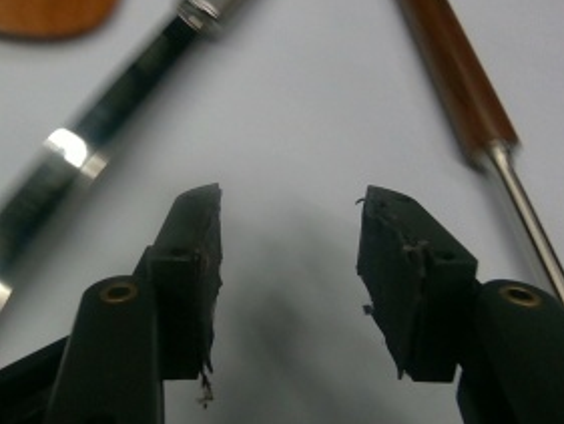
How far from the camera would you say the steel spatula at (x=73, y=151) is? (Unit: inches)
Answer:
5 in
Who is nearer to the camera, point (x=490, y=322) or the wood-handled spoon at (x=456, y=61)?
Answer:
point (x=490, y=322)
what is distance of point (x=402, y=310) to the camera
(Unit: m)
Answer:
0.08 m
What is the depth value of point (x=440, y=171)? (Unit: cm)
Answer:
16 cm
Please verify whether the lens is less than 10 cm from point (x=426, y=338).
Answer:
yes
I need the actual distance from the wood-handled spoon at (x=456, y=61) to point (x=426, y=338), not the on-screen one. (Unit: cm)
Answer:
13 cm
